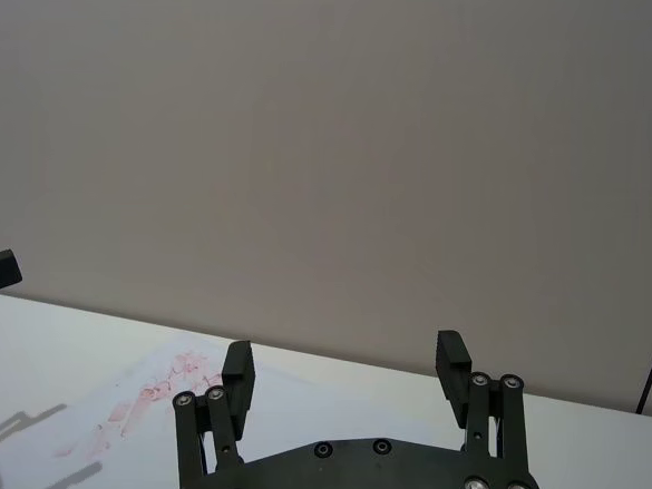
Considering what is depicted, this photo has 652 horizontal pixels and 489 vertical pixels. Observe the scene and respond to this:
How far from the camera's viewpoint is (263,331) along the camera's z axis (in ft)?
1.602

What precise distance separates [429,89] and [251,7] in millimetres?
155

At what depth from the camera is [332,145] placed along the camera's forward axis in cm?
37.4

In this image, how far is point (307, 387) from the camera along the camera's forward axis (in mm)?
430

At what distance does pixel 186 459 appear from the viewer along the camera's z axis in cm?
12.0

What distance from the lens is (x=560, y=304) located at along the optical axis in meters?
0.381

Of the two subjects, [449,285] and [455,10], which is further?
[449,285]

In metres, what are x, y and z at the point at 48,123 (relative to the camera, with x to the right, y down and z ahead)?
(-0.282, -0.123, 0.444)

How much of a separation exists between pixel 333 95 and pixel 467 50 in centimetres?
10.7

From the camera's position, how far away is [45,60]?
16.24 inches

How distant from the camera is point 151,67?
38.6cm

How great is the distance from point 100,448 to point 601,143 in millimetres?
455

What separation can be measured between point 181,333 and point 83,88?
271 mm

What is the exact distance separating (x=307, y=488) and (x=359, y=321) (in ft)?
1.171

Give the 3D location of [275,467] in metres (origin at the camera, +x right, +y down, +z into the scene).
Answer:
(-0.011, 0.050, 0.099)

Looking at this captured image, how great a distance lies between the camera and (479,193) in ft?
1.172

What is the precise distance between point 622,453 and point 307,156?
36.7cm

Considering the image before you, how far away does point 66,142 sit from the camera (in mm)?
448

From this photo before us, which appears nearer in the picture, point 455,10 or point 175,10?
point 455,10

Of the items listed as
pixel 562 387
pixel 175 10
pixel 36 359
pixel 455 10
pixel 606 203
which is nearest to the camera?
pixel 455 10

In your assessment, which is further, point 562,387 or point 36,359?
point 36,359

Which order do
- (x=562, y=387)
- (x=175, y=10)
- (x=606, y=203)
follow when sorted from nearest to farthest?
(x=606, y=203) < (x=175, y=10) < (x=562, y=387)

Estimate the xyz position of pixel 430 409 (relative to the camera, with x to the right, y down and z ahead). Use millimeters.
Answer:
(97, 152, 405)
